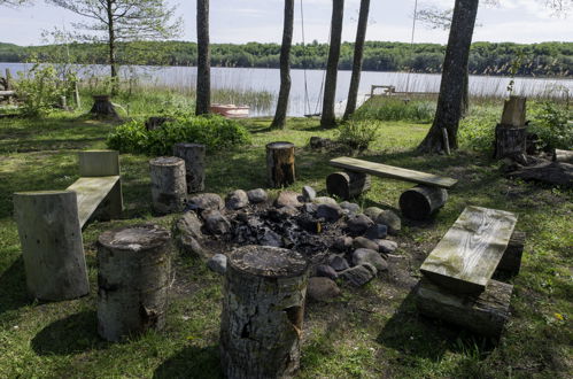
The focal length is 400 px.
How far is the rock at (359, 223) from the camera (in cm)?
459.8
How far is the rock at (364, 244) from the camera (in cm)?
415.6
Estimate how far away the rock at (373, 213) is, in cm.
497.3
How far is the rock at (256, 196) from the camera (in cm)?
543.8
